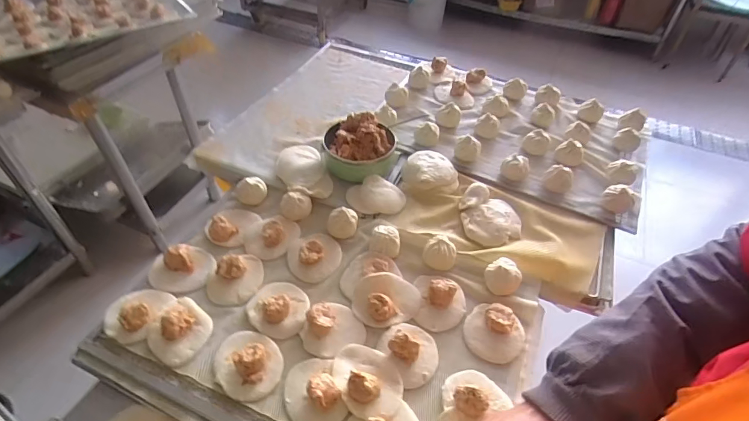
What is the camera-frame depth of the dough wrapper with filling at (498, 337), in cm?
61.1
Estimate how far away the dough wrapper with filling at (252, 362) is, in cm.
57.8
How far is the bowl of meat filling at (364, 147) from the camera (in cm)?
85.9
